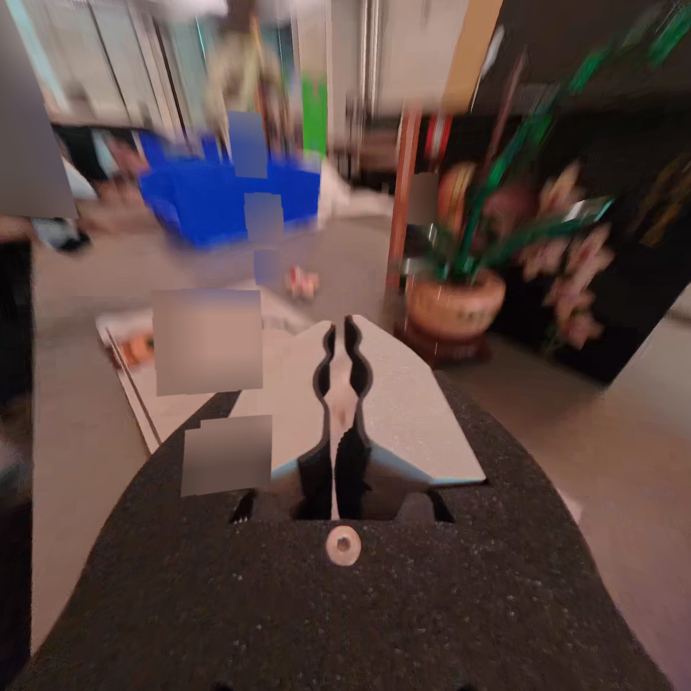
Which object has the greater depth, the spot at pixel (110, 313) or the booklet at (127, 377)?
The spot at pixel (110, 313) is farther.
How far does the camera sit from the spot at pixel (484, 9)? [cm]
The camera is 32.9cm from the spot at pixel (484, 9).
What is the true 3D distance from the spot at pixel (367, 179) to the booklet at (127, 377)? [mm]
2676mm
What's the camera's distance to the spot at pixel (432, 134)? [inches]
About 11.0in.
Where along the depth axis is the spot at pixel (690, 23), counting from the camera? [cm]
Roughly 13.4cm from the viewpoint.
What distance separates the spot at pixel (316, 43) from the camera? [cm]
Roughly 470.5cm.
